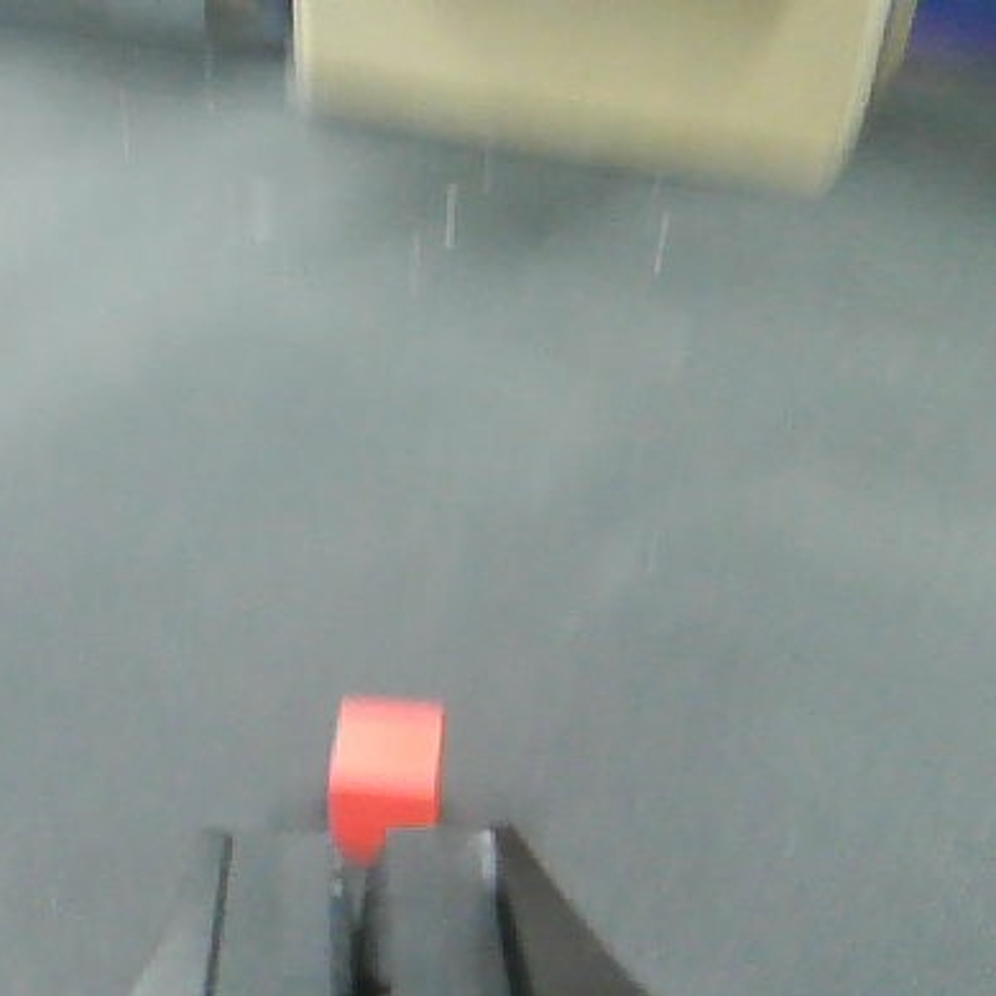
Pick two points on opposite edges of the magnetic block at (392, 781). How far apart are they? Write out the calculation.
Actual size ≈ 3.5 cm
Endpoints: (330, 779), (439, 784)
Apparent size = sqrt((439 - 330)^2 + (784 - 779)^2) = 109 px
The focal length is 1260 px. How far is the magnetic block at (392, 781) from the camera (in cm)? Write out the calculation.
Distance = focal length * actual size / apparent size = 1260 * 3.5 / 109 = 40.5 cm
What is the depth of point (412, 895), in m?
0.113
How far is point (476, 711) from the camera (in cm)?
47.5
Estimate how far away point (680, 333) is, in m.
0.730
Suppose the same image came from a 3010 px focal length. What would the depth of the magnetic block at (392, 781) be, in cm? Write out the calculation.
Distance = focal length * actual size / apparent size = 3010 * 3.5 / 109 = 96.7 cm
